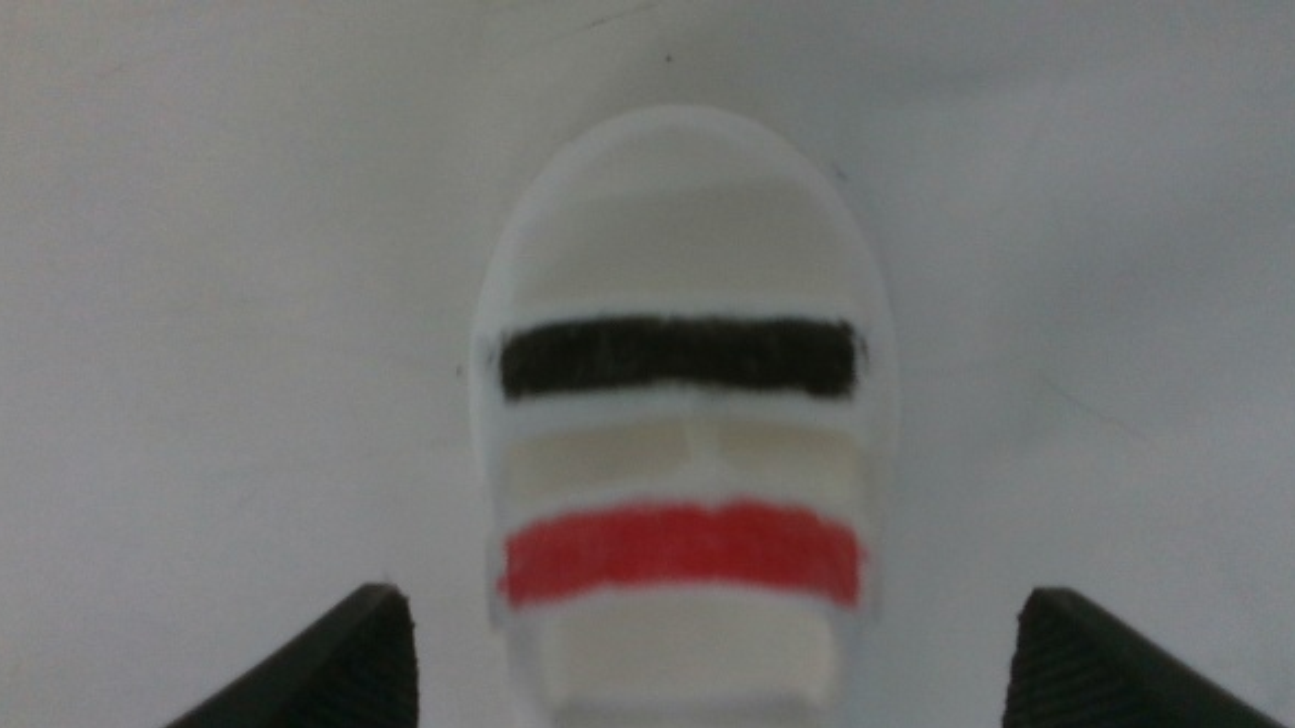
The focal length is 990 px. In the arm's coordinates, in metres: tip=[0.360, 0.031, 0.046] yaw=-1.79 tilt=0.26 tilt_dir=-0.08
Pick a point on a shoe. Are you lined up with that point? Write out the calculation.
Shoe: at (681, 483)
Where the gripper would land: (705, 667)
Offset right in the picture ≈ -0.002 m
Offset up in the picture ≈ 0.024 m
Picture right, in the arm's axes = (cos(yaw), sin(yaw)) = (cos(-1.79), sin(-1.79)) = (-0.217, -0.976)
Picture up, in the arm's axes = (-sin(yaw), cos(yaw)) = (0.976, -0.217)
Move = offset right × picture right + offset up × picture up = -0.002 × (-0.217, -0.976) + 0.024 × (0.976, -0.217) = (0.024, -0.003) m
Goal = tip + move = (0.360, 0.031) + (0.024, -0.003) = (0.384, 0.028) m
Distance to move = √(0.024² + (-0.003)²) = 0.024 m
Lined up (within 0.02 m)? 0.024 ≥ 0.02, so no
